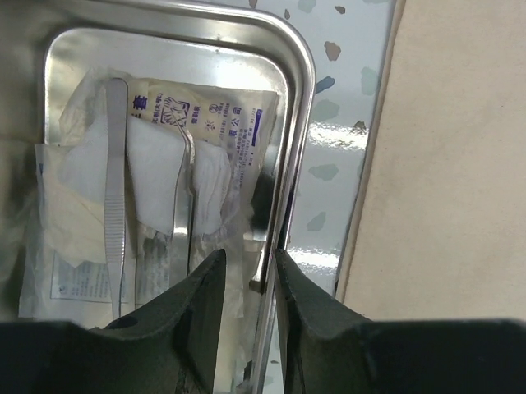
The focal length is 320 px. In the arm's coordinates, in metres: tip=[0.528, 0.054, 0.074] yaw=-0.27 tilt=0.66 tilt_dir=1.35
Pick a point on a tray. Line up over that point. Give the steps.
Tray: at (300, 123)
Spot straight below the gripper: (257, 222)
Gap right in the picture ~ 0.022 m
Gap up in the picture ~ 0.059 m
Picture right, in the arm's axes = (cos(yaw), sin(yaw)) = (cos(-0.27), sin(-0.27)) = (0.964, -0.267)
Picture up, in the arm's axes = (-sin(yaw), cos(yaw)) = (0.267, 0.964)
Move = gap right * picture right + gap up * picture up = 0.022 * (0.964, -0.267) + 0.059 * (0.267, 0.964) = (0.037, 0.051) m
Goal = tip + move = (0.528, 0.054) + (0.037, 0.051) = (0.565, 0.105) m
Length of the move = sqrt(0.037**2 + 0.051**2) = 0.063 m
Lined up to begin with (within 0.02 m)? 0.063 >= 0.02, so no
